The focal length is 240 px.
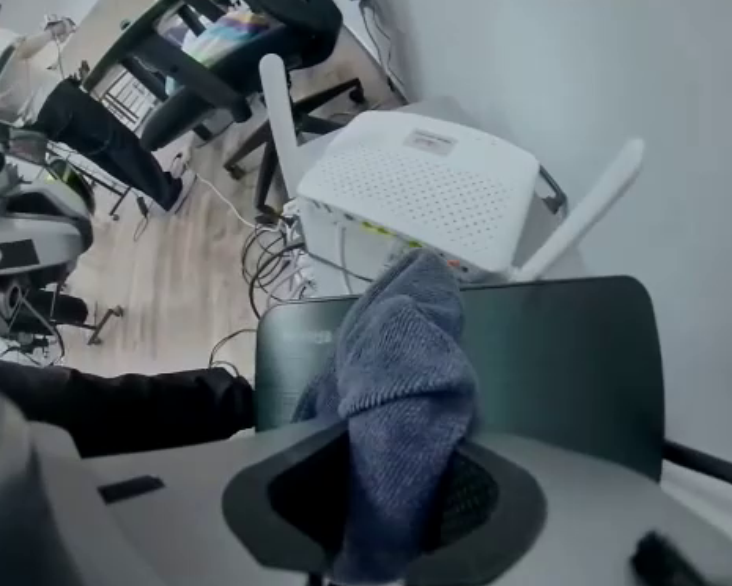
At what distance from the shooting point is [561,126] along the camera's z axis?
0.153 m

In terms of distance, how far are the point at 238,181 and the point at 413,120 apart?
1074 millimetres

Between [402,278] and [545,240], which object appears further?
[545,240]

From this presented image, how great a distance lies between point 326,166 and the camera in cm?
19.4

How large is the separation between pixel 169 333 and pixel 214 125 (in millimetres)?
1404

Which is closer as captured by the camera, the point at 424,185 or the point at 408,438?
the point at 408,438

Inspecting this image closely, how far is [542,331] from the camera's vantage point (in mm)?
105

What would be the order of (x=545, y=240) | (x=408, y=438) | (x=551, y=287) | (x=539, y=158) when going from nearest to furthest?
(x=408, y=438), (x=551, y=287), (x=545, y=240), (x=539, y=158)

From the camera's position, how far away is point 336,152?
0.196 metres

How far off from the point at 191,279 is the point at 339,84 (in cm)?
100.4

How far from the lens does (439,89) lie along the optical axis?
385 millimetres

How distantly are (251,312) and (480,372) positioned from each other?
78.3 cm

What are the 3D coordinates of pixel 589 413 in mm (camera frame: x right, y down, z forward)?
(115, 64, 85)

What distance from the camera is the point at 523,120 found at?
0.670ft

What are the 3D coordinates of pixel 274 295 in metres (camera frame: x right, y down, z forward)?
(-0.287, 0.007, 0.732)

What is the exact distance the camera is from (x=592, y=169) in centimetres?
13.9

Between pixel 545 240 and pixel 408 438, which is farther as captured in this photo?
pixel 545 240

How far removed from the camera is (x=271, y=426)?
12.6 cm

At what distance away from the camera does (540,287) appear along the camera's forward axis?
112mm

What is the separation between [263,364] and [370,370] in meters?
0.085

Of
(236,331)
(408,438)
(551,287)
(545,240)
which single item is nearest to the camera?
(408,438)

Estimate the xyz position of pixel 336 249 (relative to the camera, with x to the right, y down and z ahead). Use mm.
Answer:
(-26, -38, 208)

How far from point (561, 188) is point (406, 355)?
263 mm
